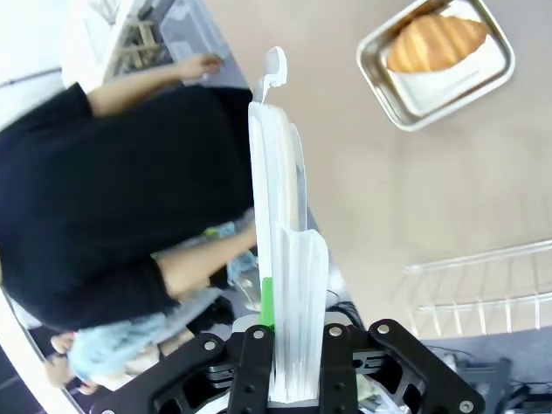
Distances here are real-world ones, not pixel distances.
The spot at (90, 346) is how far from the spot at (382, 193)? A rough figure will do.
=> About 154 centimeters apart.
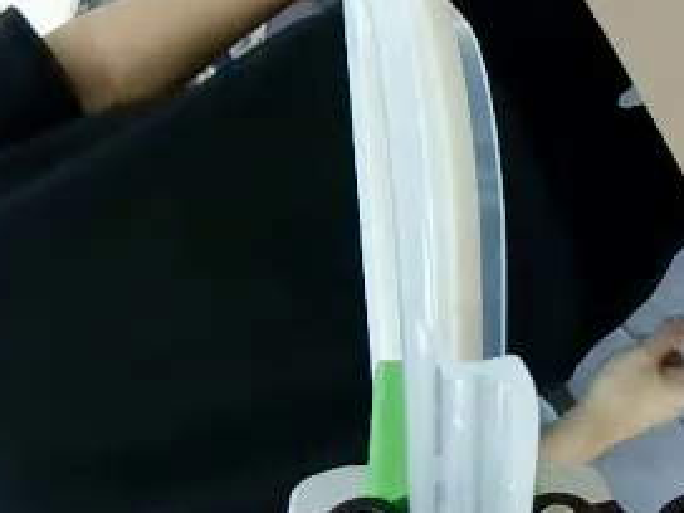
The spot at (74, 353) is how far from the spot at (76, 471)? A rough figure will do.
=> About 7 centimeters apart.
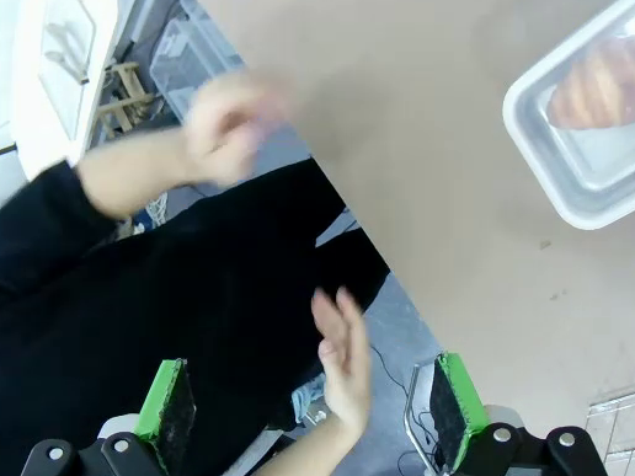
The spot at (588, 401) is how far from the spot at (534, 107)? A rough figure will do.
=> About 34 centimeters apart.
